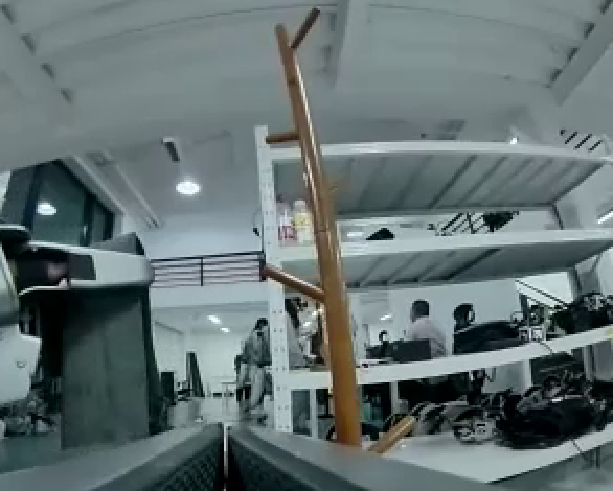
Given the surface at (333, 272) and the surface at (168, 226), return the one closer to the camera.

Of the surface at (333, 272) and the surface at (168, 226), the camera is closer to the surface at (333, 272).

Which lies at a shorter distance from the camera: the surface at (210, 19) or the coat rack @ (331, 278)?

Of the surface at (210, 19) and the coat rack @ (331, 278), the shallower in depth is the coat rack @ (331, 278).

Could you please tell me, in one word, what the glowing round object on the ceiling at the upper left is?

Light

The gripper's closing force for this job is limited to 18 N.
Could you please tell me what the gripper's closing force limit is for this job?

The gripper's closing force is limited to 18 N.

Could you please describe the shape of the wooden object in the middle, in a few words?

Tall pole with angled pegs

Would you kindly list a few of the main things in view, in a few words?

Wooden stand, white shelves, people, railing, cables

